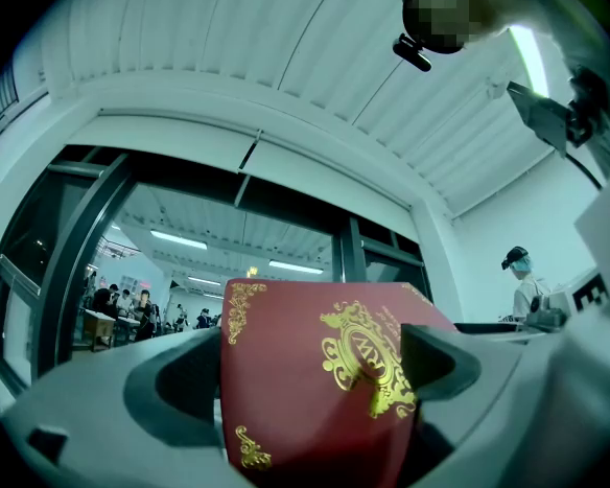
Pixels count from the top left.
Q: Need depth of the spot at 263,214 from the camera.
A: 1.159 metres
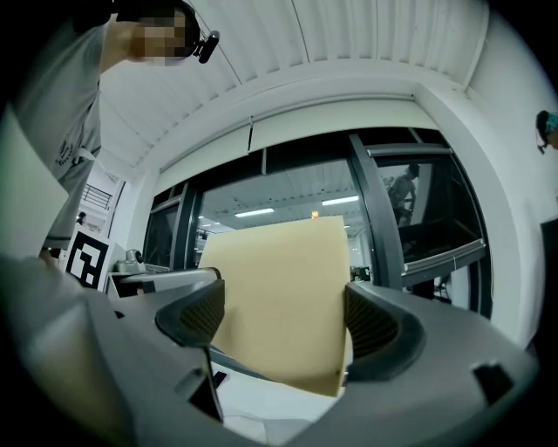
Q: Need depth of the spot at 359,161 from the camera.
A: 0.742 metres
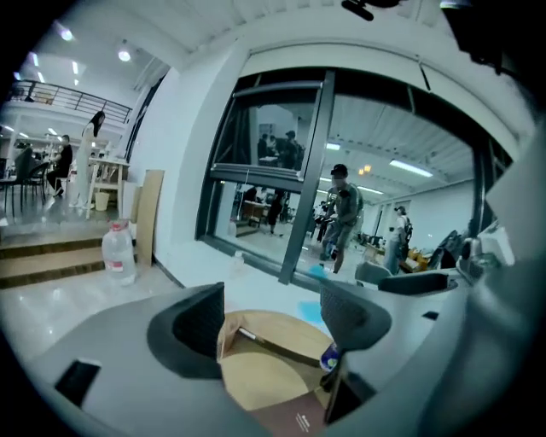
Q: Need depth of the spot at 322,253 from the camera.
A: 1.412 metres
